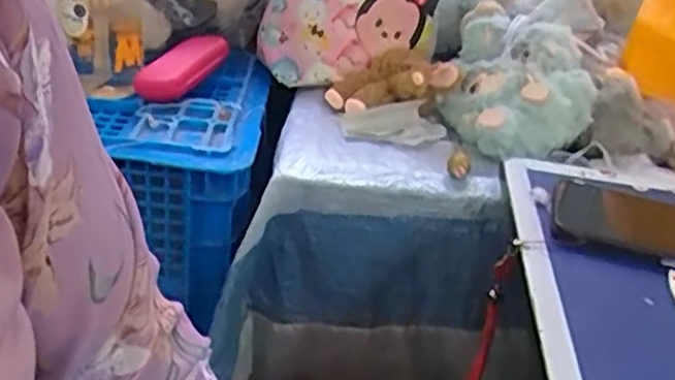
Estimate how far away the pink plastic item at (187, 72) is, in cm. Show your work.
Endpoints: (140, 97), (226, 39)
Actual size: about 10.8 cm
Apparent size = sqrt((226 - 140)^2 + (97 - 39)^2) = 104 px
Focal length: about 720 px
Distance = focal length * actual size / apparent size = 720 * 10.8 / 104 = 74.8 cm
